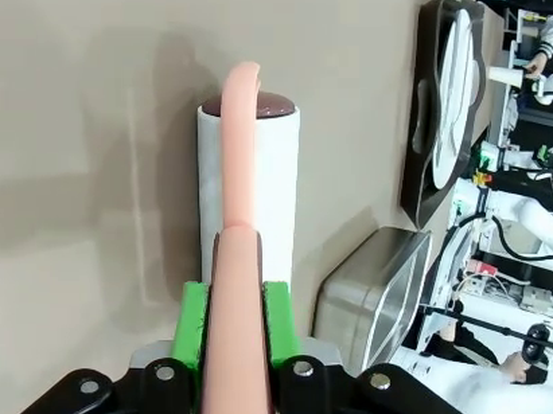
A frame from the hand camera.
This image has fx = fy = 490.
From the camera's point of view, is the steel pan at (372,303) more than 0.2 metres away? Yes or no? yes
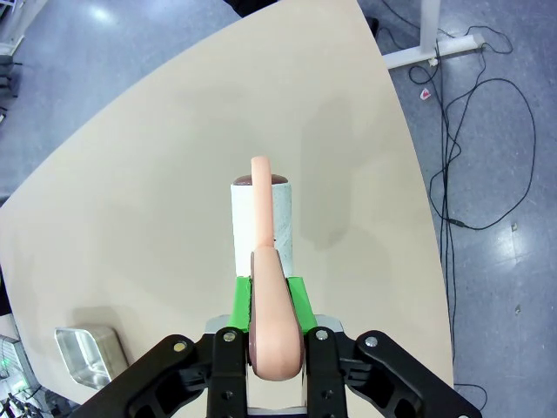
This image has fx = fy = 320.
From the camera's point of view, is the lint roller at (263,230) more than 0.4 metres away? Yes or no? no
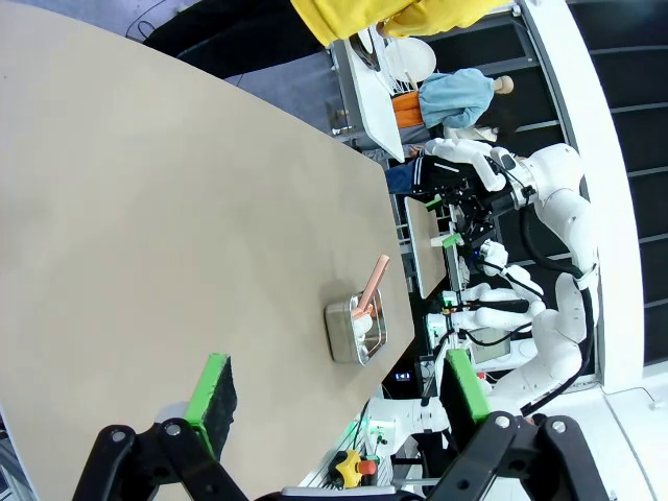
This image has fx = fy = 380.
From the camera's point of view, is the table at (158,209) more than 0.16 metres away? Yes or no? yes
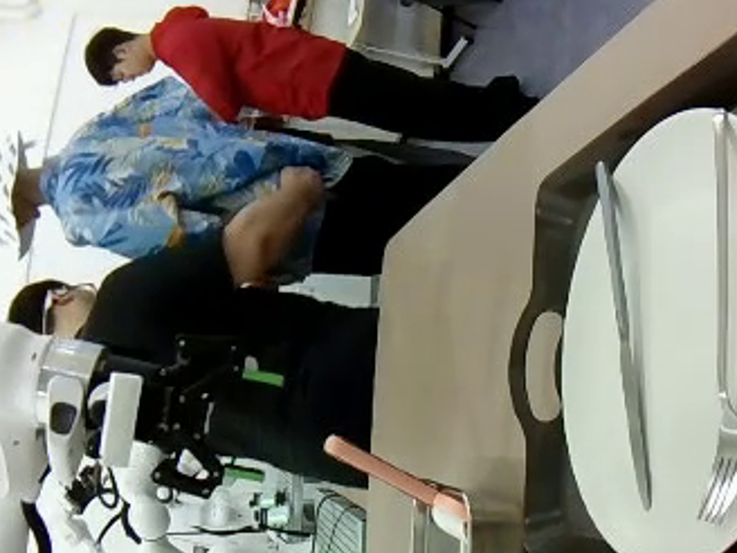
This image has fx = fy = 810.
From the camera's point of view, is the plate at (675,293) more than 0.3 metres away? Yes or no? yes
